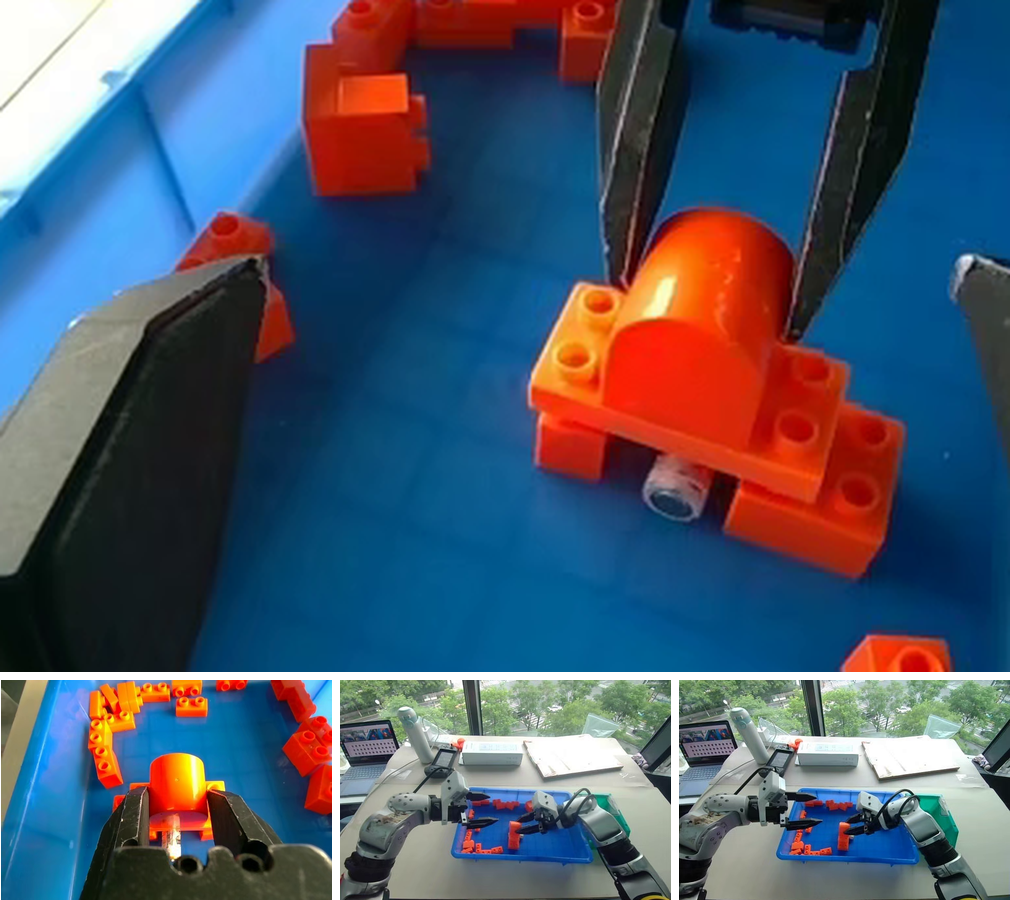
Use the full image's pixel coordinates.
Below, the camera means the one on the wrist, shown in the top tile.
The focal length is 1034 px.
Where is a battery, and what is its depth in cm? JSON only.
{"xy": [679, 490], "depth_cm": 21.3}
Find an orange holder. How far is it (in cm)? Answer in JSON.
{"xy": [712, 299], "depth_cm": 18.2}
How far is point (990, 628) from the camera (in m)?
0.204
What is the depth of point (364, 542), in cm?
21.7
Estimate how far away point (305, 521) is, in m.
0.220
